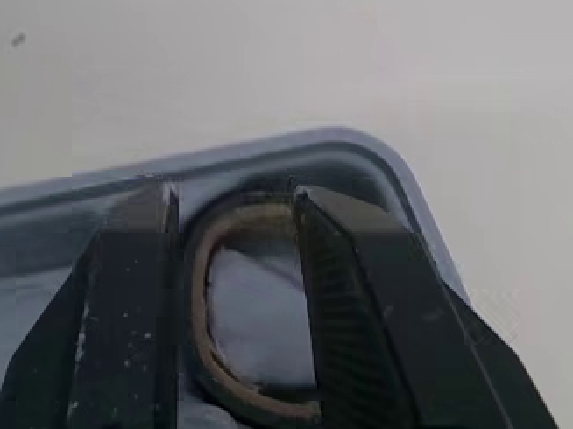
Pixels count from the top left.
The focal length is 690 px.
Measured from the camera, is the spot at (205, 408) farther than the spot at (169, 100)? Yes or no?
No.
So how far away from us is the spot at (442, 354) in this picture?
About 6.7 centimeters.
How long would a straight line from the spot at (256, 303) to the spot at (407, 195) be?
About 3.8 centimeters.
